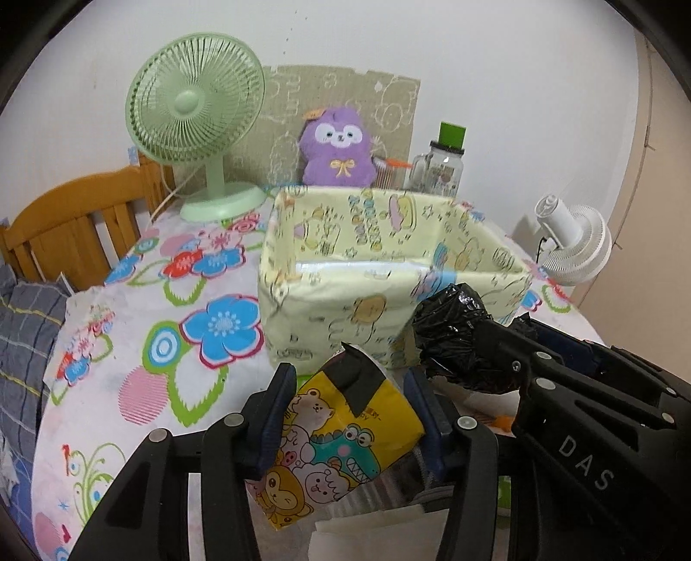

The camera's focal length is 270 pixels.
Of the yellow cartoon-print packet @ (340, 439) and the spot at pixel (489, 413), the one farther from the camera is the spot at pixel (489, 413).
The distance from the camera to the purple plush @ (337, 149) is 43 cm.
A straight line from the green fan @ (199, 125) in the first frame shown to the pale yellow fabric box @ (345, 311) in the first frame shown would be 34 cm long.
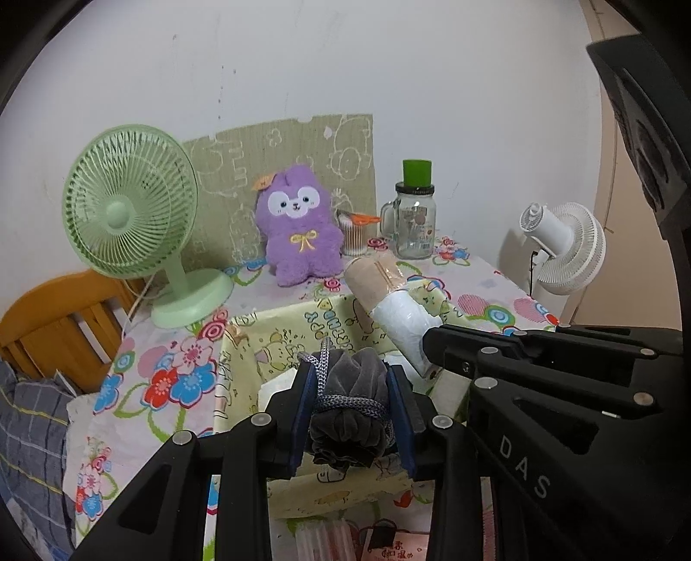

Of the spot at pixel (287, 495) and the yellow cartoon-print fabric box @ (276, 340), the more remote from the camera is the yellow cartoon-print fabric box @ (276, 340).
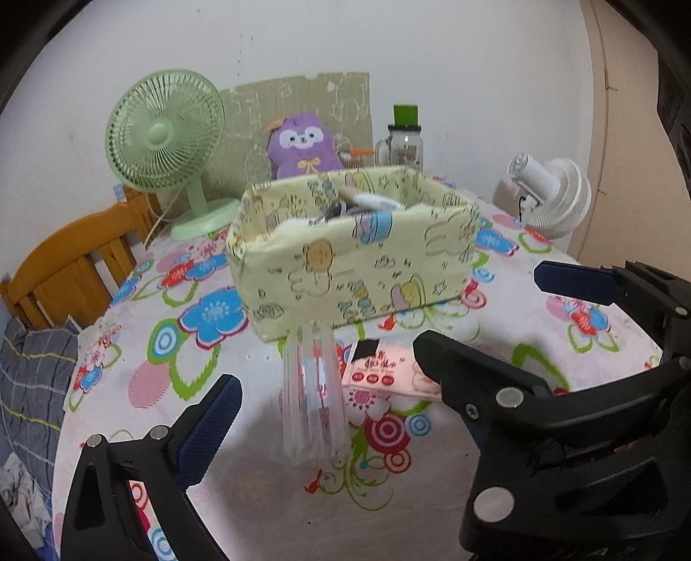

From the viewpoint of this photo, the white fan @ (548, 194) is 57 cm away.
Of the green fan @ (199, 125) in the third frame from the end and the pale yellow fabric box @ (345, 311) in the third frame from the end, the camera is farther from the green fan.
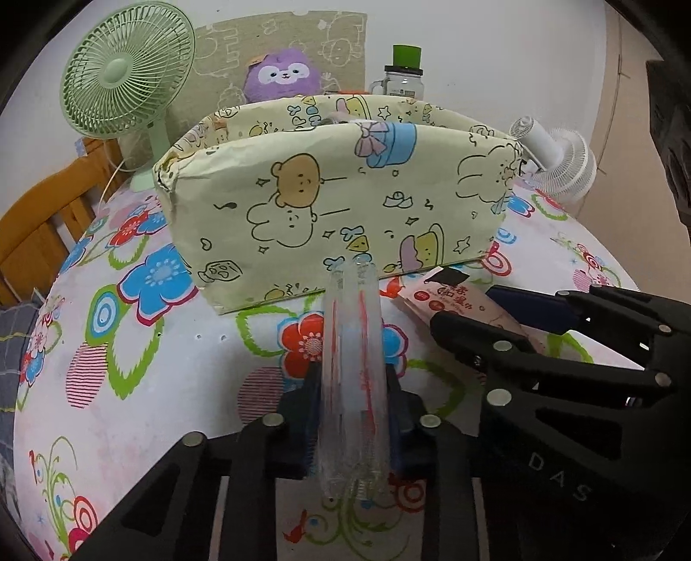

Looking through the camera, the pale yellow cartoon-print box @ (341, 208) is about 11 cm away.
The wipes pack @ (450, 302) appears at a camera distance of 13 cm.
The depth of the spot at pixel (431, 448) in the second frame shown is 7 cm.
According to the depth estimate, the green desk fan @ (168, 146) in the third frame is 28 cm from the camera.
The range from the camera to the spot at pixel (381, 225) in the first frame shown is 28 cm.
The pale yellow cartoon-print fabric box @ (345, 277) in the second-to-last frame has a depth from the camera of 19 cm.
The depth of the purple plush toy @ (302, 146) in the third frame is 46 cm.
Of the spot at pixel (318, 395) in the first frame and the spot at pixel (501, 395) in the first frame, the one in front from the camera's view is the spot at pixel (318, 395) in the first frame.
